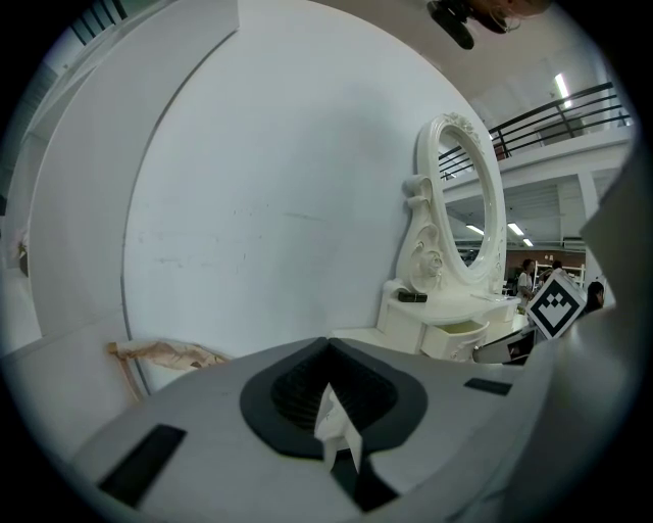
### Which is closer to the camera if you compare the spot at pixel (370, 273) and the spot at pixel (442, 315)?
a: the spot at pixel (370, 273)
b: the spot at pixel (442, 315)
b

### How far off is the spot at pixel (296, 275) from whoever took this picture?
a: 187 mm
b: 323 mm
b

### If I'm looking through this camera, how far away is the spot at pixel (287, 316)?
a: 644 mm
b: 320 mm
b

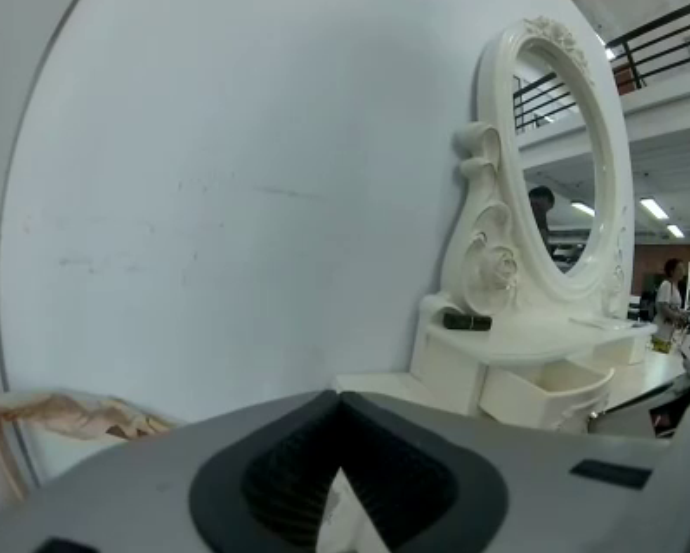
### Which is closer to the camera if you compare the spot at pixel (422, 71) and the spot at pixel (184, 200)?
a: the spot at pixel (184, 200)
b: the spot at pixel (422, 71)
a

### How far off is the spot at pixel (288, 312) from whoever took this picture?
a: 498 mm
b: 348 mm
c: 712 mm
b

### If I'm looking through this camera, how far away is the spot at pixel (335, 252)?
a: 730 mm
b: 512 mm
c: 360 mm
d: 1039 mm
c

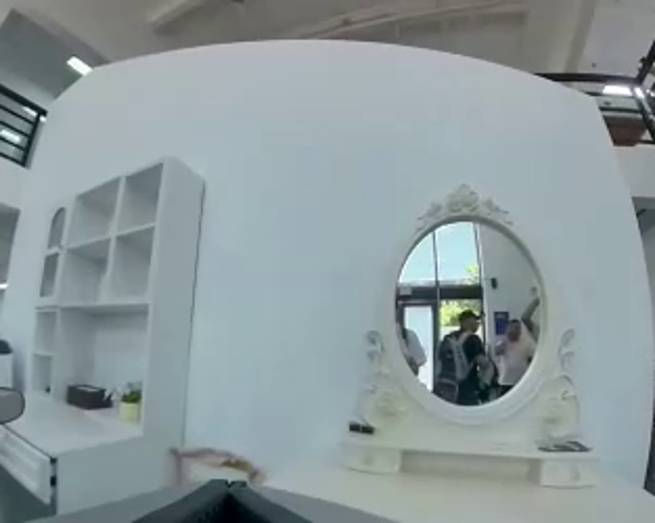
### Which is closer to the camera if you compare the spot at pixel (5, 331) and the spot at pixel (63, 233)?
a: the spot at pixel (63, 233)
b: the spot at pixel (5, 331)
a

### How far off is the spot at pixel (218, 206) from whoever took this picture?
a: 4122 mm
b: 1376 mm
c: 7133 mm
d: 2382 mm
b

### If I'm looking through this camera, how far away is the spot at pixel (488, 268)?
a: 1015 mm
b: 563 mm
a

